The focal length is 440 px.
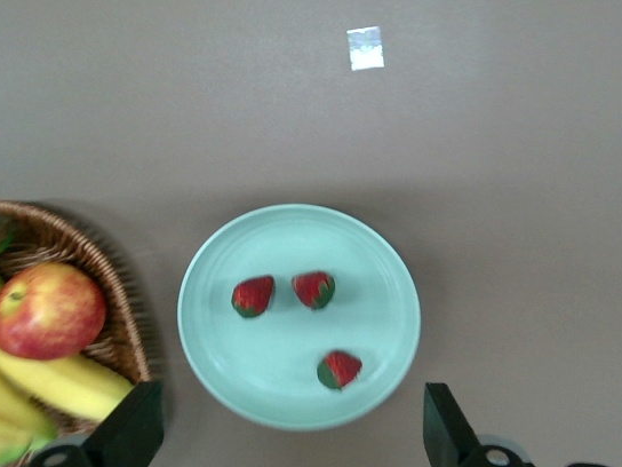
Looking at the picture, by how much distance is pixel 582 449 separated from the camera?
408 millimetres

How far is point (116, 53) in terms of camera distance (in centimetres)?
34.5

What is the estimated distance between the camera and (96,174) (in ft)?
1.21

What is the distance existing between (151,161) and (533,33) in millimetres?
315

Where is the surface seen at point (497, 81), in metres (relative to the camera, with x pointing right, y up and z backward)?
(0.145, 0.117, -0.335)

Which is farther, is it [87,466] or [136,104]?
[136,104]

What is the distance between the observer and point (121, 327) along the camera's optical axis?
379 millimetres

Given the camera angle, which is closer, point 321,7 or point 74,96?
point 321,7

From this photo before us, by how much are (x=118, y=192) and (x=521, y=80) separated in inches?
13.23

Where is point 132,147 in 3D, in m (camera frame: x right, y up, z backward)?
(-0.145, 0.070, -0.362)

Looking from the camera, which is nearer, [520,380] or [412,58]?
[412,58]

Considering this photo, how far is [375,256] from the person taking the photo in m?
0.36

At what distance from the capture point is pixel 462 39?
329 millimetres

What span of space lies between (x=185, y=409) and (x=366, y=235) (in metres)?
0.24

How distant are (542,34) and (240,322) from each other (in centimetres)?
33.3

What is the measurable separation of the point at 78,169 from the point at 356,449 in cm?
35.2

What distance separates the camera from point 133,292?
0.39 meters

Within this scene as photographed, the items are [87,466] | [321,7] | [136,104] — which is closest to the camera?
[87,466]

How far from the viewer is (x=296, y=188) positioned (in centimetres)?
36.3

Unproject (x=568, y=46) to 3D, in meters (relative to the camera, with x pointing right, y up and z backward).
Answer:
(0.196, 0.142, -0.326)

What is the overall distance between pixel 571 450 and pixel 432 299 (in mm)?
203

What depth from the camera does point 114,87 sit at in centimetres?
35.1

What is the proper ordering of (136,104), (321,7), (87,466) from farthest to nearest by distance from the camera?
1. (136,104)
2. (321,7)
3. (87,466)
